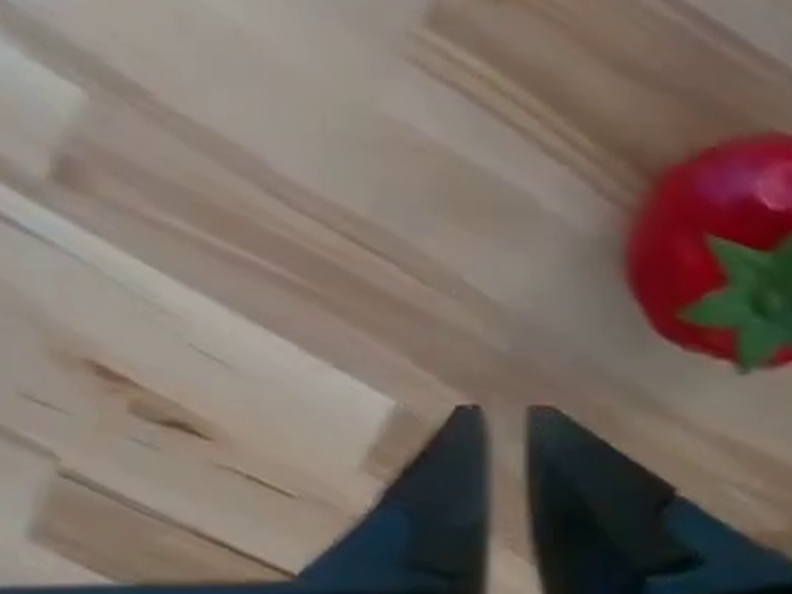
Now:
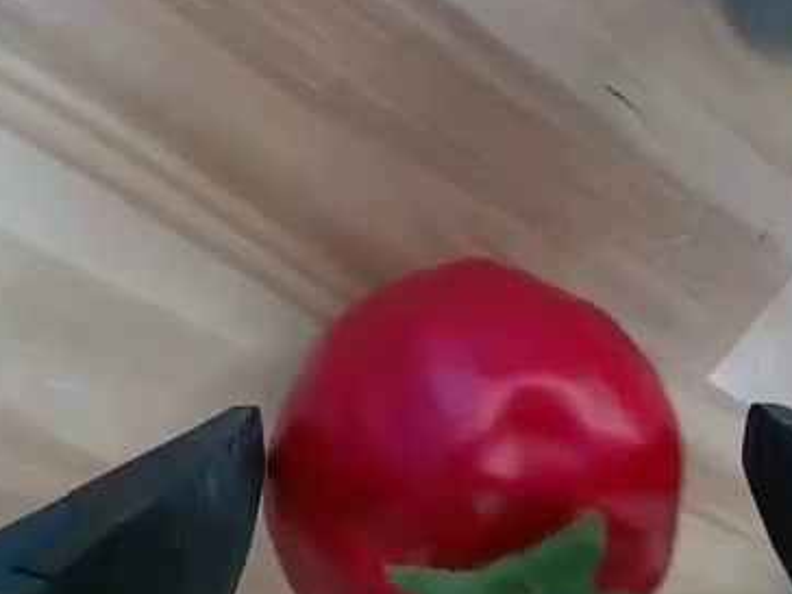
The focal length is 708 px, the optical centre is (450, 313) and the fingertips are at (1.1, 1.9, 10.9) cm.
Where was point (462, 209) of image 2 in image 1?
[704, 129]
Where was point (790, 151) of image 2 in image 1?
out of view
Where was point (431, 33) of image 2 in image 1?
[685, 25]
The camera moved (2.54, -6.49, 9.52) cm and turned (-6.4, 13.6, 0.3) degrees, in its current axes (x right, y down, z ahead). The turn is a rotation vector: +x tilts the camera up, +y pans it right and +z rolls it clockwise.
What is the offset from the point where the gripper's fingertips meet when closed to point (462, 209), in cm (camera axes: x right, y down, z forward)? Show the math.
Match in image 1: (704, 129)
Lens distortion: small
Corrected for the turn = (704, 129) rotated by (6.4, -13.6, -0.3) degrees = (530, 53)
Parallax in y = 53 - 209 = -156 px
Pixels from centre = 53 - 313 = -260 px
Depth = (focal length * move down - pixels from centre * move ahead) / parallax = (708 * (-6.49) - (-260) * 9.52) / (-156) = (-4594.92 - (-2475.2)) / (-156) = -2119.72 / (-156) = 13.6 cm
Right of the camera = (x - centre x) * depth / focal length = (462 - 450) * 13.6 / 708 = 0.2 cm
Down from the camera = (y - centre y) * depth / focal length = (209 - 313) * 13.6 / 708 = -2.0 cm
From the fingertips = (right, down, depth) - fingertips = (0.2, -2.0, 13.6) - (1.1, 1.9, 10.9) = (-0.9, -3.9, 2.7) cm
Between the fingers? no
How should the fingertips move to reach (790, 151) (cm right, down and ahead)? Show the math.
Match in image 1: out of view, so can't triangulate
Estimated depth ≈ 14.6 cm
Right of the camera = (x - centre x) * depth / focal length = (790 - 450) * 14.6 / 708 = 7.0 cm
Down from the camera = (y - centre y) * depth / focal length = (151 - 313) * 14.6 / 708 = -3.3 cm
From the fingertips = (right, down, depth) - fingertips = (7.0, -3.3, 14.6) - (1.1, 1.9, 10.9) = (5.9, -5.2, 3.7) cm
Between the fingers? no
